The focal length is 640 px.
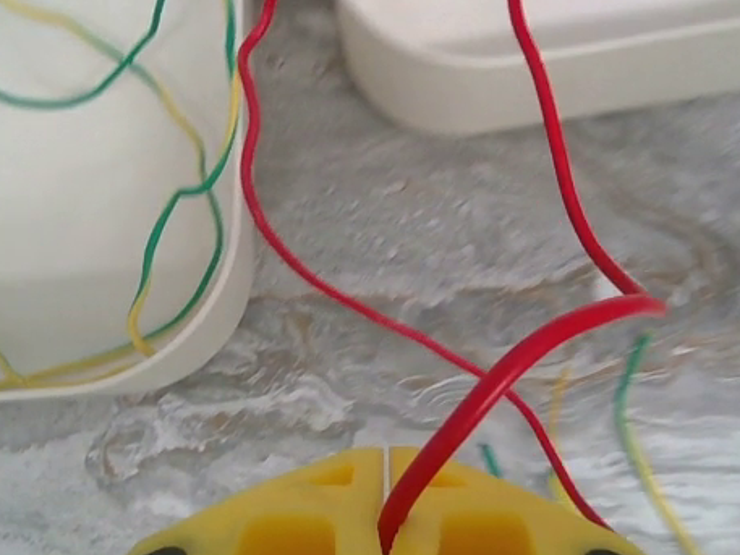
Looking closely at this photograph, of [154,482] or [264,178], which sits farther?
[264,178]

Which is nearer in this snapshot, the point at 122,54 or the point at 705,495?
the point at 705,495

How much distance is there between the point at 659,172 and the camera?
0.28 metres

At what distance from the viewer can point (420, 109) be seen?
0.25 metres

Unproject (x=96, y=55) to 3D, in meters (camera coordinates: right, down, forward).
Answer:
(-0.127, -0.103, 0.290)

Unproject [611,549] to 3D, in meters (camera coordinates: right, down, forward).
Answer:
(0.024, 0.027, 0.065)

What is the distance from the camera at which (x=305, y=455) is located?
0.826 ft

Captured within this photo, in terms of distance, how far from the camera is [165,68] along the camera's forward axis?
28.8 cm

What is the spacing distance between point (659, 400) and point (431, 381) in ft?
0.31

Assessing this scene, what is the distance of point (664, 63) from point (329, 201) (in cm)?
14.5

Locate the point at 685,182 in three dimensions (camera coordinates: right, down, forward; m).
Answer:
(0.143, -0.043, 0.284)

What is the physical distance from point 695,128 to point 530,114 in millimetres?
90

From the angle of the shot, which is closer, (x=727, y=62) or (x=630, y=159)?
(x=727, y=62)

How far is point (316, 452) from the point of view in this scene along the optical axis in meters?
0.25

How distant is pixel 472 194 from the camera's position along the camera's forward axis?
0.28m

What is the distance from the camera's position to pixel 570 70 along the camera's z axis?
0.23 meters

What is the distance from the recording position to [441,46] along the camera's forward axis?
0.29 meters

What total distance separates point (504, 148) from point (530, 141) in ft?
0.04

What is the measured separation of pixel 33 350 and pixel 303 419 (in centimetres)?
11.4

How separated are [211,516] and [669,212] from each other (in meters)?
0.26

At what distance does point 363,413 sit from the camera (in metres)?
0.26
